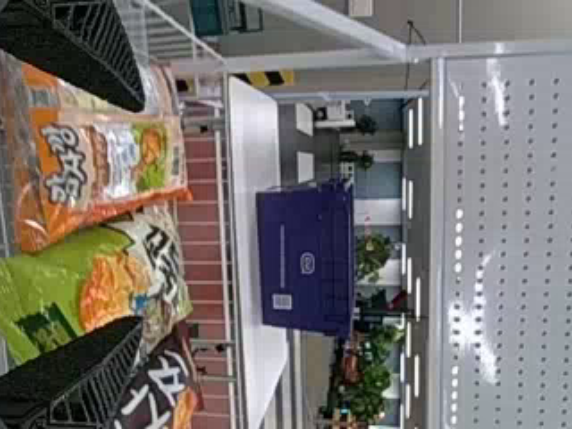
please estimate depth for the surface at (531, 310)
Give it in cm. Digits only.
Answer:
45.1
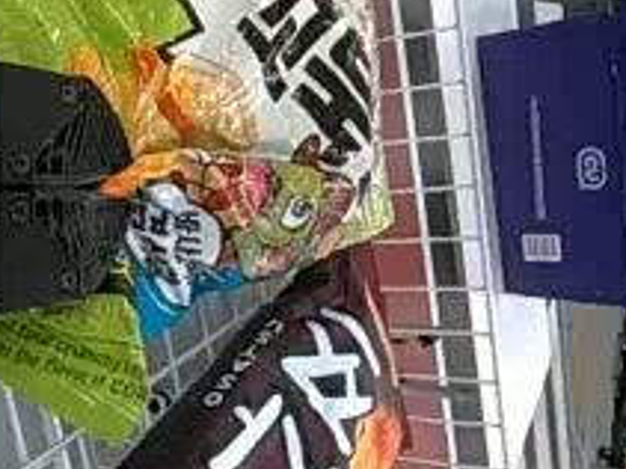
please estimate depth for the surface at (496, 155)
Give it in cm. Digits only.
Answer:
115.1
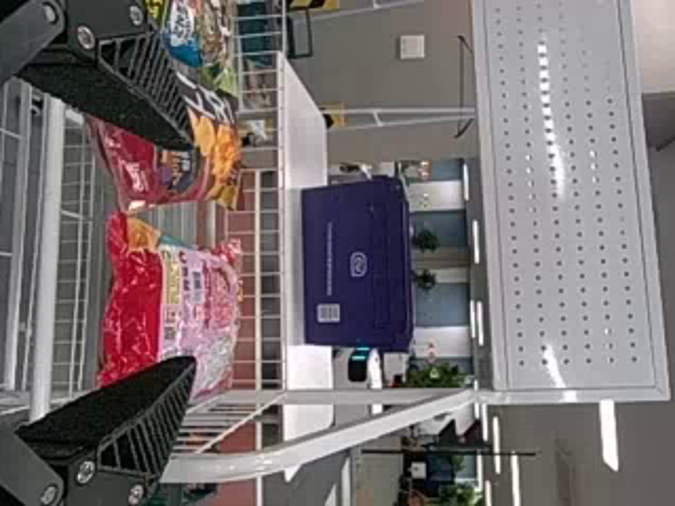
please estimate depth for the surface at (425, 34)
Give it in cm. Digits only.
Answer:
226.9
